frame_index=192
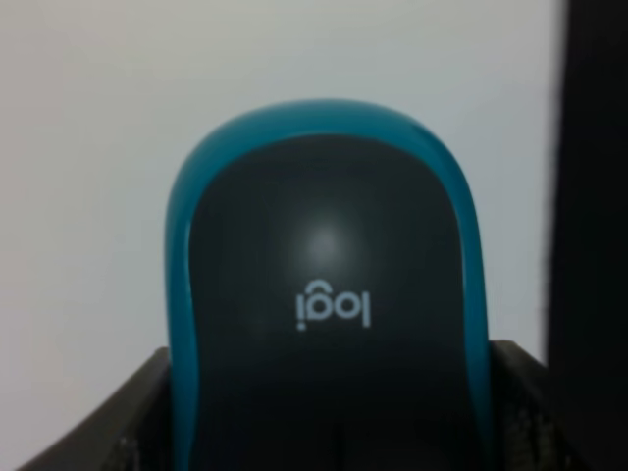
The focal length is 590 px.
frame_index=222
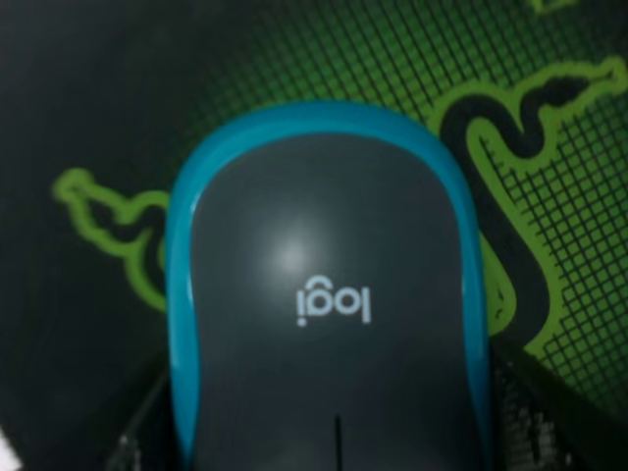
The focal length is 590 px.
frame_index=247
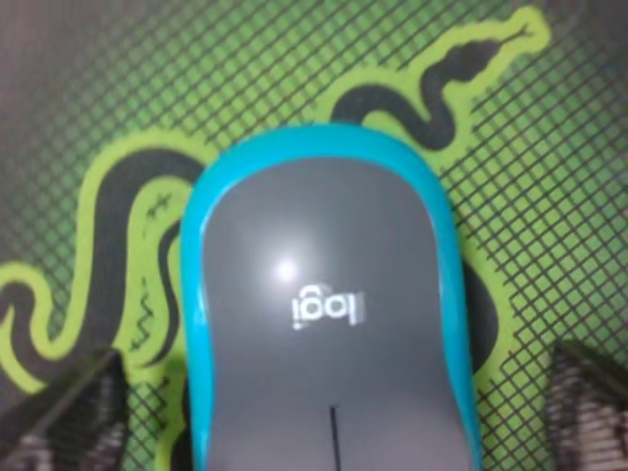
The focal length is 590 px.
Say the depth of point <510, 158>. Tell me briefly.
Close to 13.7 cm.
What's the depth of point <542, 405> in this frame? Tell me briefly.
Maybe 13.9 cm.
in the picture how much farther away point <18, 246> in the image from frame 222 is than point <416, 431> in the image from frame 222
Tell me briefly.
Point <18, 246> in the image from frame 222 sits 4.6 cm further back.
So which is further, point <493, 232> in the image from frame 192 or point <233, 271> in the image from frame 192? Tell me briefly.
It's point <493, 232> in the image from frame 192.
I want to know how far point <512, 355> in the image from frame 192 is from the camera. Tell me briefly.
Roughly 10.8 cm from the viewpoint.
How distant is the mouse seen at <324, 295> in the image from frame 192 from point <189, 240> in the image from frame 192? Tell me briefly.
They're about 2.3 cm apart.
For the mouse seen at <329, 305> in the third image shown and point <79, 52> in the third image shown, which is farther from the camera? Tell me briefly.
That would be point <79, 52> in the third image shown.
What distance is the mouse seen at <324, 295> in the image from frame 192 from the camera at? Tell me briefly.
That's 9.6 cm.
